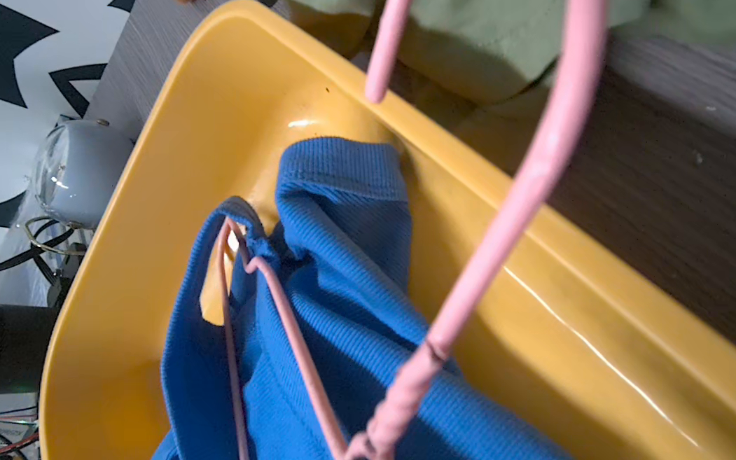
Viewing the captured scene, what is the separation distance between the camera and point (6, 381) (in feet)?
1.179

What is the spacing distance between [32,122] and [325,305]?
582 millimetres

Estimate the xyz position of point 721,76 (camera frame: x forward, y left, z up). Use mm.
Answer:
(142, -112, 45)

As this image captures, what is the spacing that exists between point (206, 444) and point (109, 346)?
124 mm

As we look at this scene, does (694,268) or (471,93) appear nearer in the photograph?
(694,268)

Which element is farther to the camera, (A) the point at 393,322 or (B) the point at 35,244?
(B) the point at 35,244

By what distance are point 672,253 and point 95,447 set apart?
0.292 meters

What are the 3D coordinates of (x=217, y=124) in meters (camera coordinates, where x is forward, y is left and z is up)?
(0.259, 0.081, 0.053)

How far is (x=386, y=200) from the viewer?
0.184 meters

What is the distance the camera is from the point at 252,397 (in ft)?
0.680

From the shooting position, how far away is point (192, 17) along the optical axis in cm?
41.1

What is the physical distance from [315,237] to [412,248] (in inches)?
1.75

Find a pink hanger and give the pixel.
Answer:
(579,15)

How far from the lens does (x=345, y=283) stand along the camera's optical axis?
0.600 feet

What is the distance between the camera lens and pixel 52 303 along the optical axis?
446 mm

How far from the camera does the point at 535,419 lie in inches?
6.24

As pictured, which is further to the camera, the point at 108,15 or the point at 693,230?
the point at 108,15

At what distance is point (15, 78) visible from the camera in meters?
0.556
